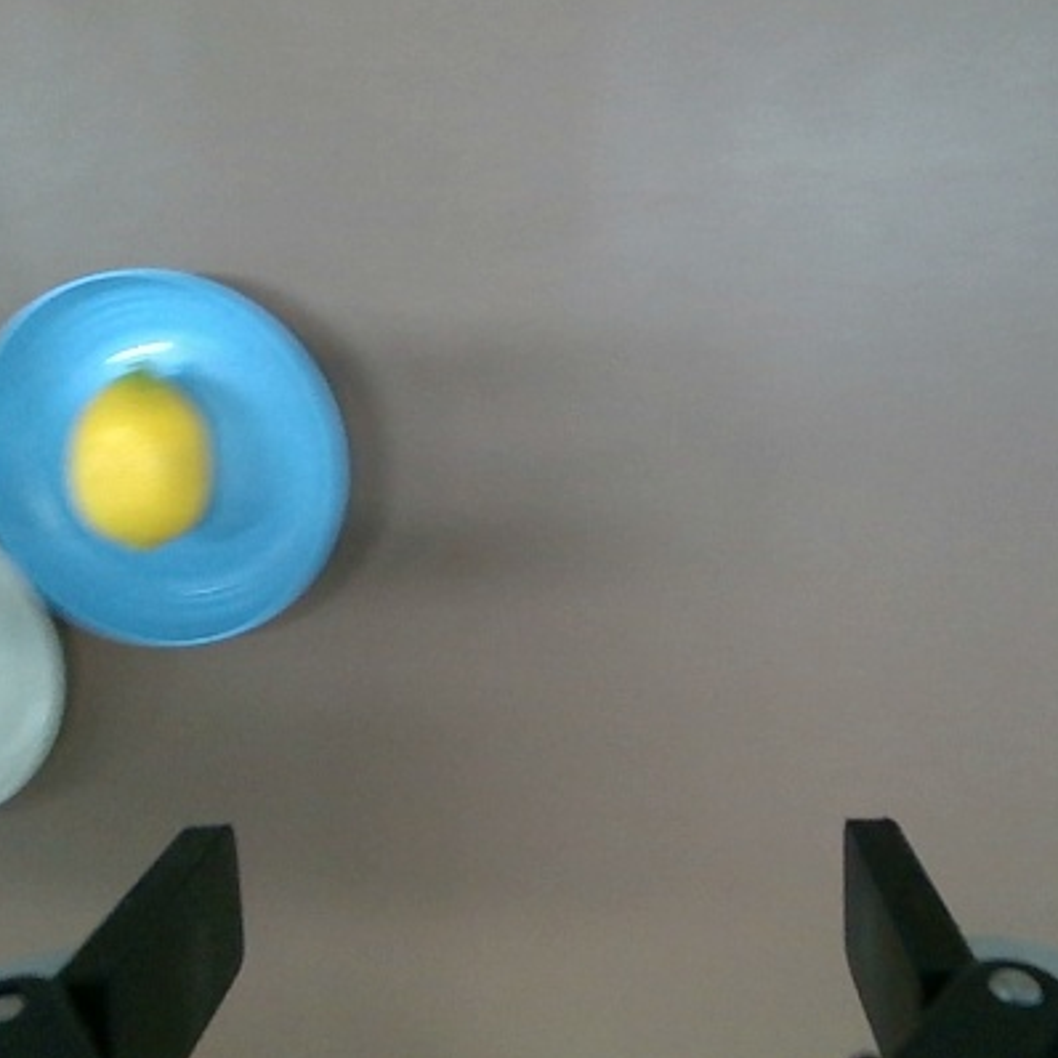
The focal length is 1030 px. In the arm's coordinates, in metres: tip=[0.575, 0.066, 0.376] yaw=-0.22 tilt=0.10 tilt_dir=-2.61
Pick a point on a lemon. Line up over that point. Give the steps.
Lemon: pixel (142, 437)
Spot straight below the gripper: (639, 440)
Offset right in the image ≈ -0.239 m
Offset up in the image ≈ 0.010 m
Image right, in the arm's axes = (cos(yaw), sin(yaw)) = (cos(-0.22), sin(-0.22)) = (0.976, -0.218)
Image up, in the arm's axes = (-sin(yaw), cos(yaw)) = (0.218, 0.976)
Move = offset right × image right + offset up × image up = -0.239 × (0.976, -0.218) + 0.010 × (0.218, 0.976) = (-0.231, 0.062) m
Target = tip + move = (0.575, 0.066) + (-0.231, 0.062) = (0.344, 0.128) m
Length of the move = √((-0.231)² + 0.062²) = 0.239 m
Lined up already (within 0.02 m)? 0.239 ≥ 0.02, so no
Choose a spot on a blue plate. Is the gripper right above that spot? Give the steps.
Blue plate: pixel (200, 336)
Spot straight below the gripper: (639, 440)
Offset right in the image ≈ -0.229 m
Offset up in the image ≈ 0.055 m
Image right, in the arm's axes = (cos(yaw), sin(yaw)) = (cos(-0.22), sin(-0.22)) = (0.976, -0.218)
Image up, in the arm's axes = (-sin(yaw), cos(yaw)) = (0.218, 0.976)
Move = offset right × image right + offset up × image up = -0.229 × (0.976, -0.218) + 0.055 × (0.218, 0.976) = (-0.212, 0.104) m
Target = tip + move = (0.575, 0.066) + (-0.212, 0.104) = (0.363, 0.170) m
Length of the move = √((-0.212)² + 0.104²) = 0.236 m
Lined up (within 0.02 m)? 0.236 ≥ 0.02, so no
